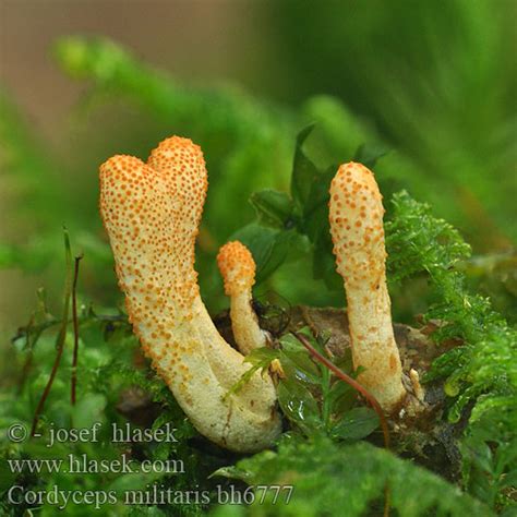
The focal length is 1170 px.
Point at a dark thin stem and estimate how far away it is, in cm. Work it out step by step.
Position in the image: (59, 338)
Edges: (33, 434), (65, 229)
Size in the image = √((65 - 33)² + (434 - 229)²) = 207 px
Physical size ≈ 1.9 cm
Distance from the camera = focal length × physical size / size in the image = 1170 × 1.9 / 207 = 10.7 cm
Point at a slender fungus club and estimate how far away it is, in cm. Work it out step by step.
Position in the image: (175, 293)
Edges: (131, 156), (238, 451)
Size in the image = √((238 - 131)² + (451 - 156)²) = 314 px
Physical size ≈ 2.6 cm
Distance from the camera = focal length × physical size / size in the image = 1170 × 2.6 / 314 = 9.7 cm
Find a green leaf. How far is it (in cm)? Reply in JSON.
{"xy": [302, 170], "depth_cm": 12.0}
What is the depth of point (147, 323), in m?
0.098
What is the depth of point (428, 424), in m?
0.102
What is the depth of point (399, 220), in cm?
11.0
